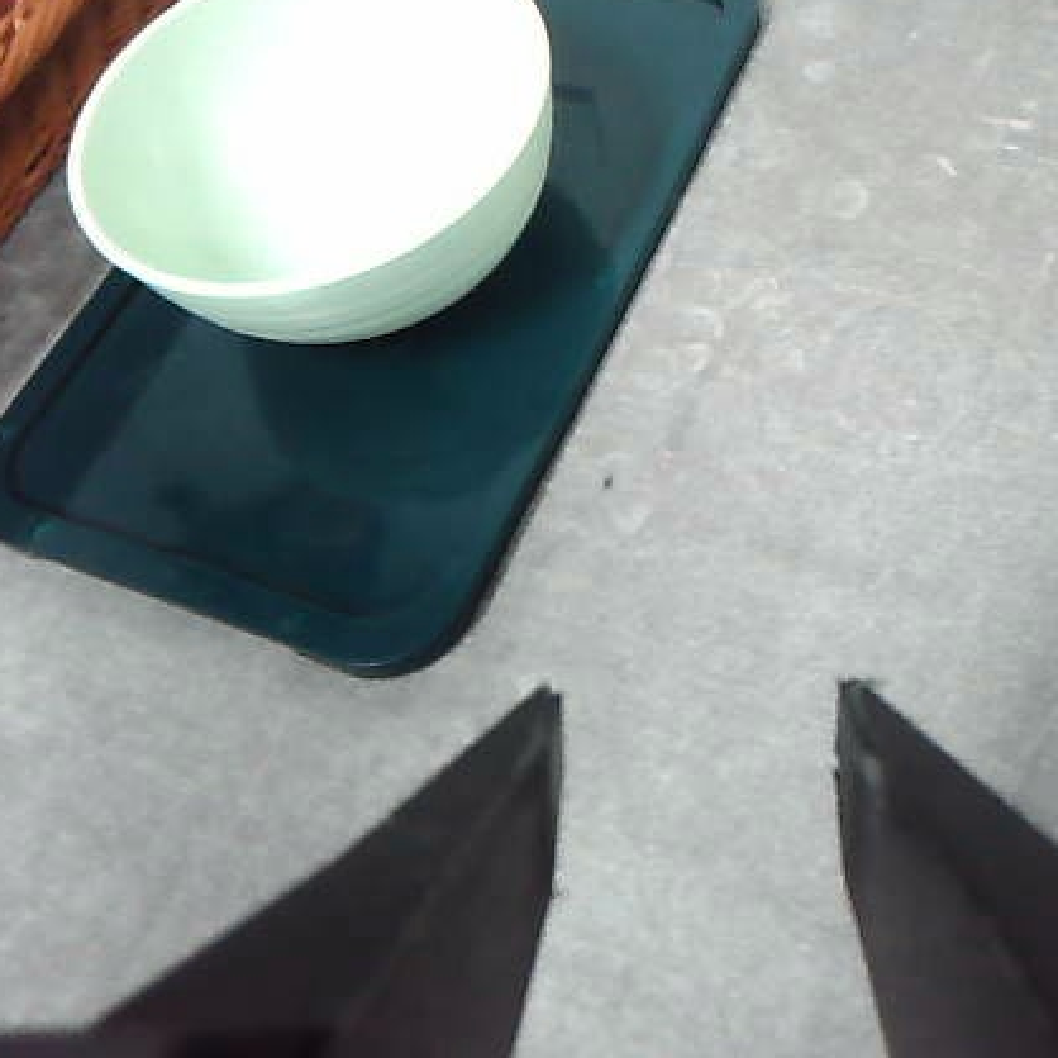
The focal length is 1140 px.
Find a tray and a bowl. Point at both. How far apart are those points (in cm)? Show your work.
Tray: at (327, 499), depth ≈ 31.8 cm
Bowl: at (310, 158), depth ≈ 36.0 cm
Gap in the image plane ≈ 10.7 cm
Depth gap = 36.0 − 31.8 = 4.2 cm
Distance = √(gap in the image plane² + depth gap²) = √(10.7² + 4.2²) = 11.5 cm
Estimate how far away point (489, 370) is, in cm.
33.3
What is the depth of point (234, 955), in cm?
7.5
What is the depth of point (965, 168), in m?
0.352
